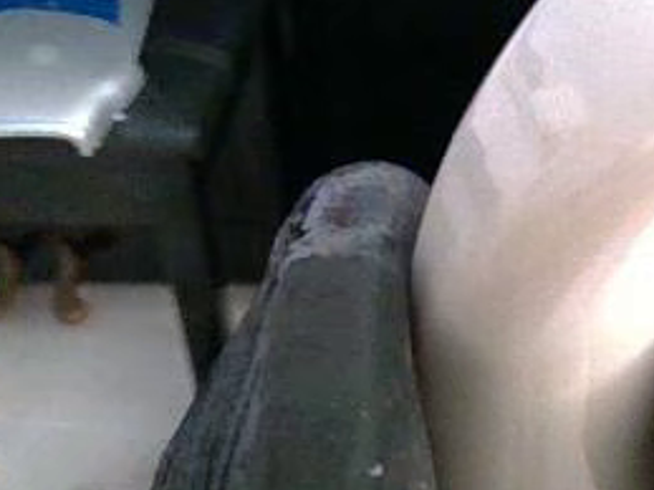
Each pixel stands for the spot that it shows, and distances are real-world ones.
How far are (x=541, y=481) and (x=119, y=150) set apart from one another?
62.3cm

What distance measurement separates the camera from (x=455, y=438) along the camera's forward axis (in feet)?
0.245

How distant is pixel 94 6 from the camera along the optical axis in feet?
2.362

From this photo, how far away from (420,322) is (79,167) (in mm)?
623

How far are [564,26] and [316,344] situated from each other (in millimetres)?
25

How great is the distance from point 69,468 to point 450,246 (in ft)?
3.325

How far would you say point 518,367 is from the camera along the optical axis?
67 millimetres

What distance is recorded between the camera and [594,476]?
73mm

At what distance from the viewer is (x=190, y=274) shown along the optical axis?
0.770 metres

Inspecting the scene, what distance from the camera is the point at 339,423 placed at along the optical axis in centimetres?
5.8

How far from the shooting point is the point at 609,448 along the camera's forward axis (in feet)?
0.233

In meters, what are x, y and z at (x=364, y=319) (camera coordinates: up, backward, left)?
(-0.005, -0.067, -0.003)

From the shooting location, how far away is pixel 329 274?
7.2 centimetres

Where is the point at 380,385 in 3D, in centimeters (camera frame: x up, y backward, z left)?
(-0.8, -6.1, -0.3)

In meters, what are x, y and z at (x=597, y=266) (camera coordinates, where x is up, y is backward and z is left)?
(-0.001, -0.062, -0.017)

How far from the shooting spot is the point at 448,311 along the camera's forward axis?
2.73 inches
